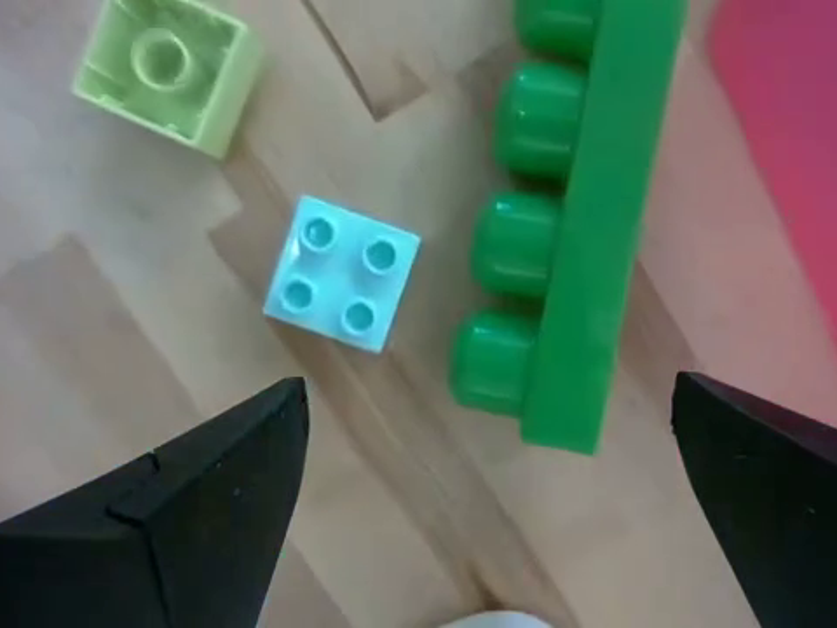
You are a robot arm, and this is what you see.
<question>To line the pale blue block at [340, 274] up vertically with the green bar in the picture, must the pale blue block at [340, 274] slide to the right?
[A] no
[B] yes</question>
<answer>[B] yes</answer>
<question>Using top-left origin pixel coordinates, which of the lime block at [166, 61] or the green bar has the maximum vertical coordinate?
[A] the lime block
[B] the green bar</question>
<answer>[B] the green bar</answer>
<question>If the pale blue block at [340, 274] stays put and the green bar is nudged so they separate, which way is the green bar nudged, right or left, as the camera sees it?
[A] left
[B] right</question>
<answer>[B] right</answer>
